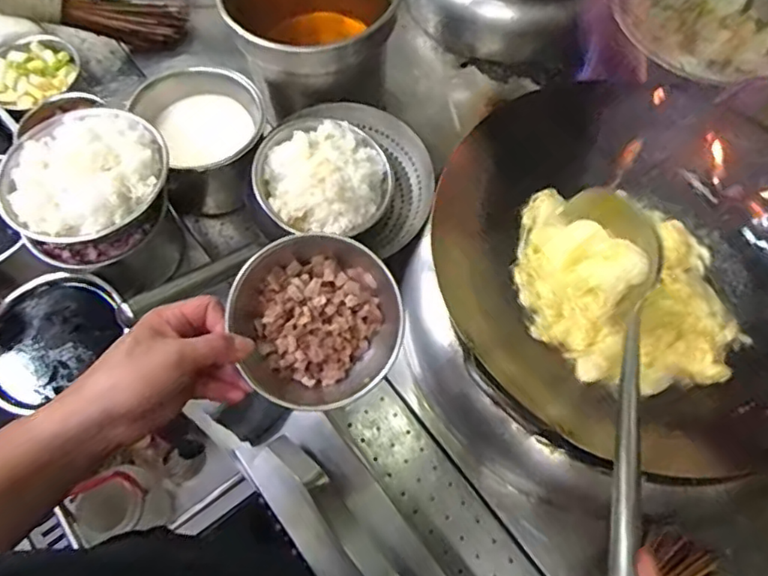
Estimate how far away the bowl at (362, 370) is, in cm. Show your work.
Edges: (225, 322), (404, 322)
Actual size ≈ 14.8 cm
Size in the image = 404 - 225 = 179 px
Focal length ≈ 600 px
Distance = focal length × actual size / size in the image = 600 × 14.8 / 179 = 49.6 cm
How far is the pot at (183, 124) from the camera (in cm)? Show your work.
Edges: (199, 66), (199, 216)
Actual size ≈ 20.9 cm
Size in the image = 216 - 66 = 150 px
Distance = focal length × actual size / size in the image = 600 × 20.9 / 150 = 83.6 cm
